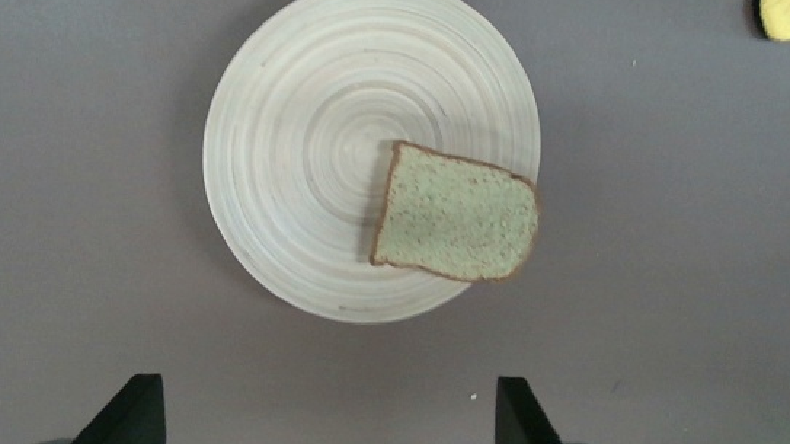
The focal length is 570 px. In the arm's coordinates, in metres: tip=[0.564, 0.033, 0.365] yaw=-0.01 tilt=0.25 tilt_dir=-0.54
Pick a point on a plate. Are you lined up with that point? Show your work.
Plate: pixel (368, 63)
Spot straight below the gripper: (269, 187)
Error right in the picture ≈ 0.091 m
Error up in the picture ≈ 0.106 m
Picture right, in the arm's axes = (cos(yaw), sin(yaw)) = (cos(-0.01), sin(-0.01)) = (1.000, -0.010)
Picture up, in the arm's axes = (-sin(yaw), cos(yaw)) = (0.010, 1.000)
Move = error right · picture right + error up · picture up = 0.091 · (1.000, -0.010) + 0.106 · (0.010, 1.000) = (0.092, 0.105) m
Target = tip + move = (0.564, 0.033) + (0.092, 0.105) = (0.656, 0.138) m
Length of the move = √(0.092² + 0.105²) = 0.140 m
Lined up (within 0.02 m)? 0.140 ≥ 0.02, so no
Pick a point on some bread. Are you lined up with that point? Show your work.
Bread: pixel (459, 219)
Spot straight below the gripper: (269, 187)
Error right in the picture ≈ 0.168 m
Error up in the picture ≈ -0.035 m
Picture right, in the arm's axes = (cos(yaw), sin(yaw)) = (cos(-0.01), sin(-0.01)) = (1.000, -0.010)
Picture up, in the arm's axes = (-sin(yaw), cos(yaw)) = (0.010, 1.000)
Move = error right · picture right + error up · picture up = 0.168 · (1.000, -0.010) + (-0.035) · (0.010, 1.000) = (0.168, -0.037) m
Target = tip + move = (0.564, 0.033) + (0.168, -0.037) = (0.732, -0.004) m
Length of the move = √(0.168² + (-0.037)²) = 0.172 m
Lined up (within 0.02 m)? 0.172 ≥ 0.02, so no
